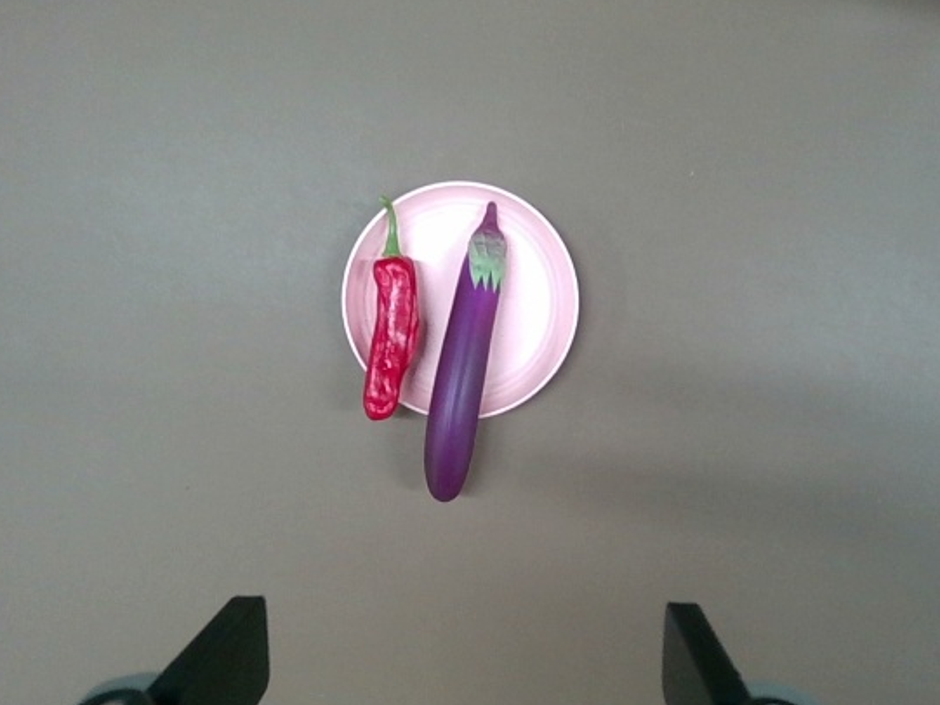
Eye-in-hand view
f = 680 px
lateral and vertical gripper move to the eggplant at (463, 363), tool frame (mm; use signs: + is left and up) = 27, 48
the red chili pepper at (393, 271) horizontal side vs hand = left
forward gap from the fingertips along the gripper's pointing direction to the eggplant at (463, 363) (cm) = 38.2
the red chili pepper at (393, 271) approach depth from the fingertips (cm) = 39.2
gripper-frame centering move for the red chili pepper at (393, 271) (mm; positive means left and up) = 84, 122
